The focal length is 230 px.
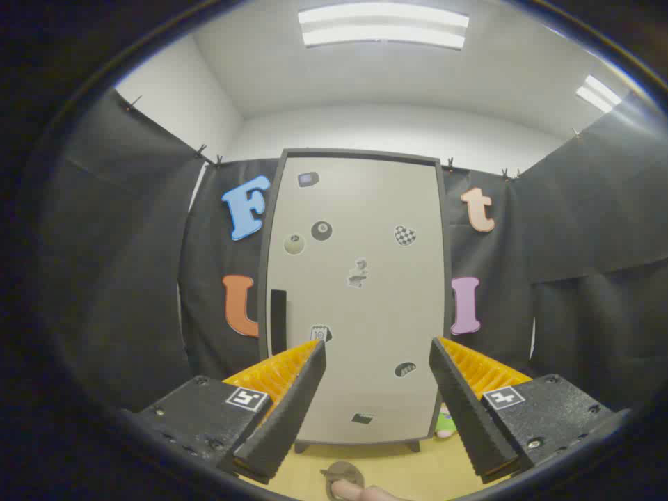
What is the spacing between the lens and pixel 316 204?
472 mm

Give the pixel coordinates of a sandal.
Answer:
(344, 480)

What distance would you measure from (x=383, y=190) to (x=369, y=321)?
313mm

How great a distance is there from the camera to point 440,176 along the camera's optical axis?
47.4 cm

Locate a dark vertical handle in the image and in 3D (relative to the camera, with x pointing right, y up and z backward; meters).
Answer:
(277, 321), at (-0.110, -0.151, -0.402)

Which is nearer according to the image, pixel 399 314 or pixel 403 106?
pixel 399 314

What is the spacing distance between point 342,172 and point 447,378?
19.25 inches

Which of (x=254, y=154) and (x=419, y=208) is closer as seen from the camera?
(x=419, y=208)

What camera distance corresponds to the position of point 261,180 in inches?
46.51

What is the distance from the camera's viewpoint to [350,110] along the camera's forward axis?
1884 millimetres

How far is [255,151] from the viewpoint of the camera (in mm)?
1925

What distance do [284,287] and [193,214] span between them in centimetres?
121.4

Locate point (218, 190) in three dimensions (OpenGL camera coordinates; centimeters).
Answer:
(-74.0, 43.2, -126.6)

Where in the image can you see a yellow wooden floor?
[401, 470]

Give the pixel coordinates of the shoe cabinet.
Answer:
(355, 292)

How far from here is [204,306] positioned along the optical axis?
3.730 ft

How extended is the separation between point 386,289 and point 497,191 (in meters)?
1.084

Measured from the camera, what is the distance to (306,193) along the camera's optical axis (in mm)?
481

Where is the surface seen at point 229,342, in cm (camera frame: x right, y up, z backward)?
(-60.1, -55.7, -107.1)

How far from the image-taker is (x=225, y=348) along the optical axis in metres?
1.065

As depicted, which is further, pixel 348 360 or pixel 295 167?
pixel 295 167
